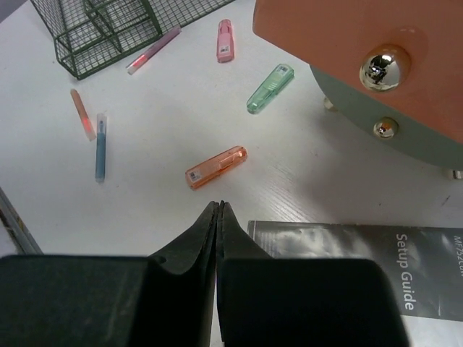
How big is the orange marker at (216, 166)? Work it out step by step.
True span ≈ 8.6 cm
Edges: (186, 182), (246, 151)
Span in pixels = √((246 − 186)² + (182 − 151)²) = 68 px
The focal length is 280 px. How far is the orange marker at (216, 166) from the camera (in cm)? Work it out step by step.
Depth = focal length × true span ÷ span in pixels = 280 × 8.6 ÷ 68 = 35.4 cm
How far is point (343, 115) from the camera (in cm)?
36.3
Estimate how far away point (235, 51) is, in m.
0.448
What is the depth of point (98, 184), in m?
0.409
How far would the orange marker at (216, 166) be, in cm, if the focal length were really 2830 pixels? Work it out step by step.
Depth = focal length × true span ÷ span in pixels = 2830 × 8.6 ÷ 68 = 357.9 cm
